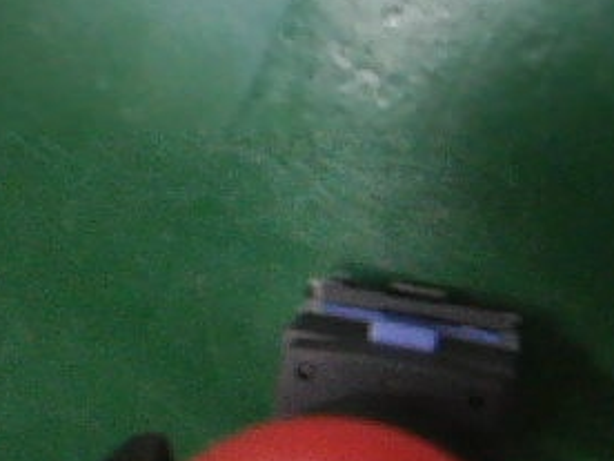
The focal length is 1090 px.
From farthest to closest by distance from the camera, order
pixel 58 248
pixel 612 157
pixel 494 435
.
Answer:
1. pixel 58 248
2. pixel 612 157
3. pixel 494 435

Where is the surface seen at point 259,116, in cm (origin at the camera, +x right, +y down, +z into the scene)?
(-0.7, -1.7, 16.5)

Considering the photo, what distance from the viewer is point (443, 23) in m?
0.16

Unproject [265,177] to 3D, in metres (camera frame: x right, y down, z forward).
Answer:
(-0.006, -0.008, 0.166)

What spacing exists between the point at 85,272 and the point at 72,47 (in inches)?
1.35

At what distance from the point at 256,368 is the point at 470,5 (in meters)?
0.06

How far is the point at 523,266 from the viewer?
0.16 meters

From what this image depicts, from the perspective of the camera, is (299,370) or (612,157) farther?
(612,157)

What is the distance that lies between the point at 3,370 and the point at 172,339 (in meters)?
0.03

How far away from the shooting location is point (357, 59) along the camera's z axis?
0.16m

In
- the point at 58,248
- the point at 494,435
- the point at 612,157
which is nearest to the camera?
the point at 494,435

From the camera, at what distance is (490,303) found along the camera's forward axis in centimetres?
16.1

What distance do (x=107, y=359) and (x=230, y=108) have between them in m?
0.04

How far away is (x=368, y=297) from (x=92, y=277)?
0.05 metres

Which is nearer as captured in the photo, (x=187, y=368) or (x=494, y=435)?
(x=494, y=435)

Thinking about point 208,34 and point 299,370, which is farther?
point 208,34

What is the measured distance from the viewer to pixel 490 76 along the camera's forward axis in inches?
6.16

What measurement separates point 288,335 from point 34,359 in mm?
57

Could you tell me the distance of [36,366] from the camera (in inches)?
7.02

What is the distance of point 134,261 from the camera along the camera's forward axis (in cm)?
17.3

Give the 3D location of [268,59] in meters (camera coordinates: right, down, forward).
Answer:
(-0.006, -0.025, 0.163)

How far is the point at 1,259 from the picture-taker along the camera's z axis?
17.7 cm

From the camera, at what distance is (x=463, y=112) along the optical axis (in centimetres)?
15.8
